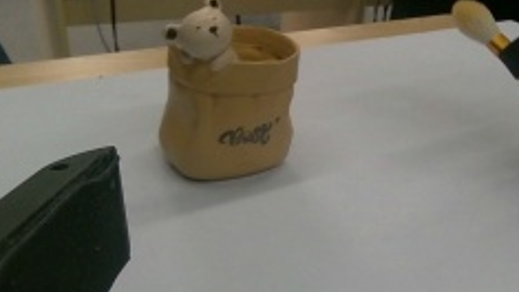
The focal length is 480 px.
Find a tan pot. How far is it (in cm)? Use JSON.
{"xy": [224, 131], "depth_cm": 27.6}
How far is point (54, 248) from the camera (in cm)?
7.0
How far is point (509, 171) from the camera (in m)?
0.348
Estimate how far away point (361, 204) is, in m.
0.295
